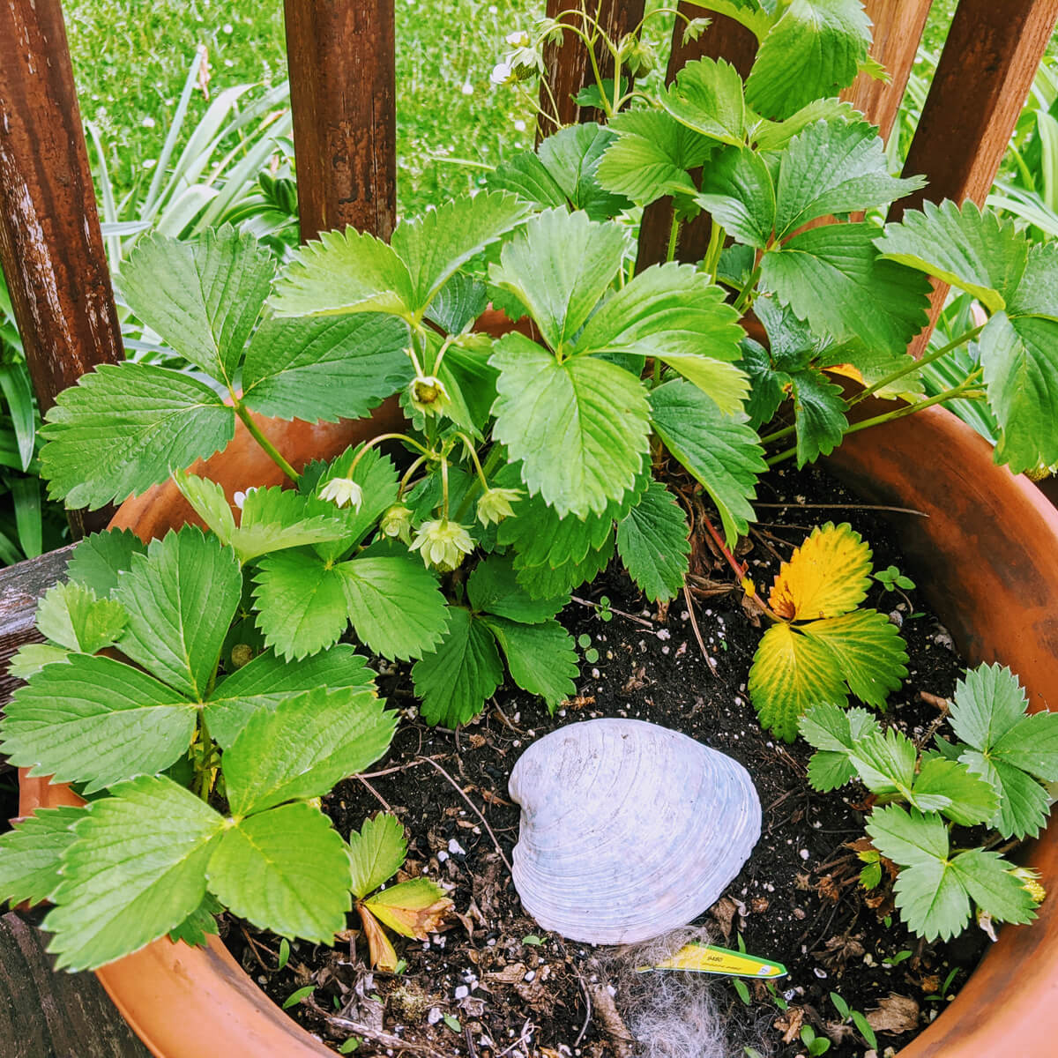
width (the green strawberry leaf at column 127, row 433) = 47 mm
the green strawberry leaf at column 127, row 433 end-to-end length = 68 mm
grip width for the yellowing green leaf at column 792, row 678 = 40 mm
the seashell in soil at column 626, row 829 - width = 94 mm
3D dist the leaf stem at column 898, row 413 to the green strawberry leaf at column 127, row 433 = 311 mm
